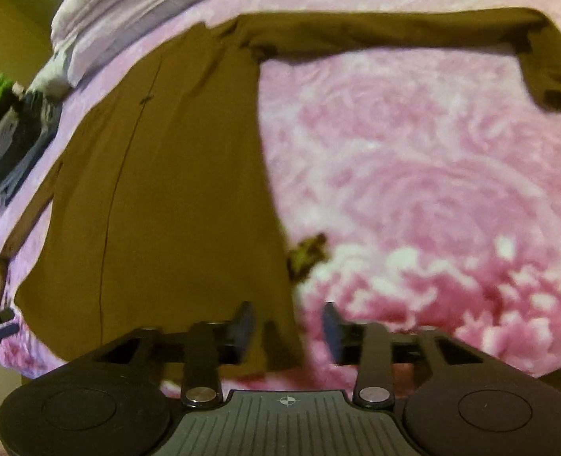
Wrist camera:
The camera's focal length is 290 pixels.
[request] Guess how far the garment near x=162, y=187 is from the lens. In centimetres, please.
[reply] That's 28.6 centimetres.
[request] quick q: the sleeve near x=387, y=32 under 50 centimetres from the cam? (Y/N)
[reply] Y.
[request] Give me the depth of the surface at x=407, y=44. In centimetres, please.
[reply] Its depth is about 24.8 centimetres.
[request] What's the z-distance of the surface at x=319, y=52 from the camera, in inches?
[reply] Somewhere near 11.4 inches.
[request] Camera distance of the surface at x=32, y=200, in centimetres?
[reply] I'd say 48.4 centimetres.
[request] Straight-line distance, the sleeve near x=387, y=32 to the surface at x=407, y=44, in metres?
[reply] I'd say 0.026 metres.
